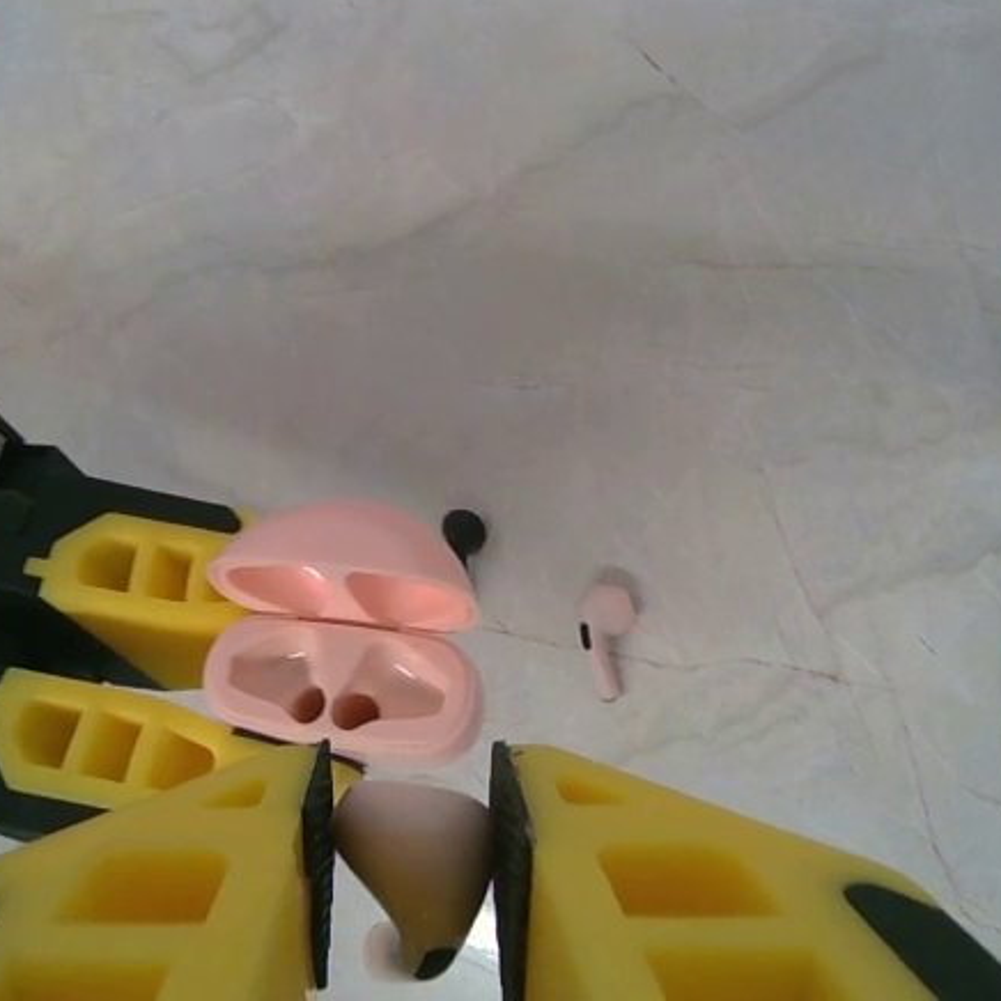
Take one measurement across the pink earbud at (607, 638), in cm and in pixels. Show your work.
True size ≈ 3.3 cm
Endpoints: (607, 584), (607, 699)
Apparent size = 699 − 584 = 115 px
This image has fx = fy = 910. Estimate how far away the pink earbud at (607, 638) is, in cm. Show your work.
Distance = focal length × true size ÷ apparent size = 910 × 3.3 ÷ 115 = 26.1 cm
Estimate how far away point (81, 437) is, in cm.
43.9
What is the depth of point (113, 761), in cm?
15.2
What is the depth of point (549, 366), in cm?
29.8
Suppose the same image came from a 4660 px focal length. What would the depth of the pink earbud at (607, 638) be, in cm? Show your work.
Distance = focal length × true size ÷ apparent size = 4660 × 3.3 ÷ 115 = 133.7 cm
